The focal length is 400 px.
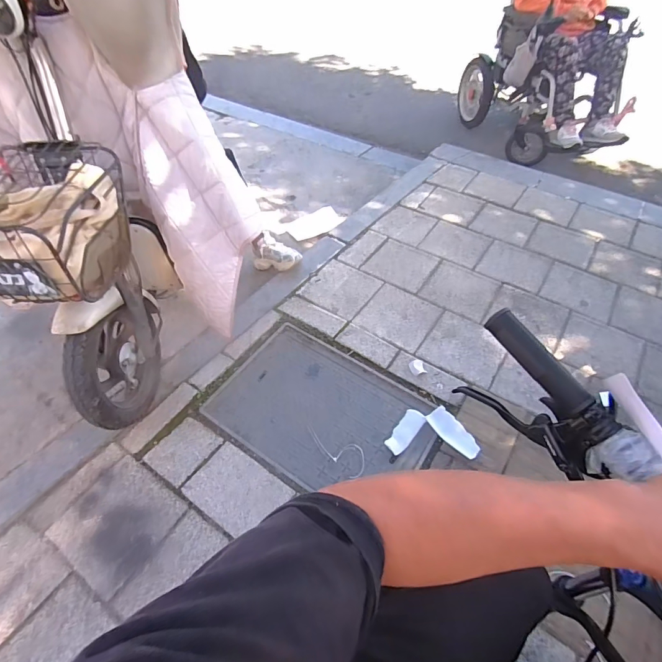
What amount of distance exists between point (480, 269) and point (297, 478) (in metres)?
1.060

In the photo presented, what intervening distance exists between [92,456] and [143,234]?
2.066ft

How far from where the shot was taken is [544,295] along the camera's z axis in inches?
58.87

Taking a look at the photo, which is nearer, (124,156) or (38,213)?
(38,213)

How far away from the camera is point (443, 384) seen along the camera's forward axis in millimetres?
1258

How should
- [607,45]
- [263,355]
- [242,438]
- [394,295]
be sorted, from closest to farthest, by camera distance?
[242,438] < [263,355] < [394,295] < [607,45]

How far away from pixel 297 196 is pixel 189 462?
1491mm

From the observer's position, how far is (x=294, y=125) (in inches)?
104.16

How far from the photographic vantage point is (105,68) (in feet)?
2.724

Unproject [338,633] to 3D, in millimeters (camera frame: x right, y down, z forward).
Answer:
(4, 188, 250)

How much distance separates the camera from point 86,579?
90.7 centimetres

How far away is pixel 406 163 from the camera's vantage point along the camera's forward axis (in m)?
2.382

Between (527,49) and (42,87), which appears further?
(527,49)

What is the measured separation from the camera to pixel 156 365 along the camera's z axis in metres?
1.226

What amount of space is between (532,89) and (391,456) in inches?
82.47

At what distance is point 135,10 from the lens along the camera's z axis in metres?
0.754

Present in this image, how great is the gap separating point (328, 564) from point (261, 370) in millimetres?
1059

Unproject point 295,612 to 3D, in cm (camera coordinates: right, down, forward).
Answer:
(-2.1, 16.3, 23.3)

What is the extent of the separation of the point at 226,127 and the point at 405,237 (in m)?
1.583

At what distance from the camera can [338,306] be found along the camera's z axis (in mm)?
1458

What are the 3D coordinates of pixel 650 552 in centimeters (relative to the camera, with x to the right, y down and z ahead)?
(22.6, 15.7, 28.6)

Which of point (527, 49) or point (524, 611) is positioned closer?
point (524, 611)

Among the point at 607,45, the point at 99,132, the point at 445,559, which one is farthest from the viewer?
the point at 607,45
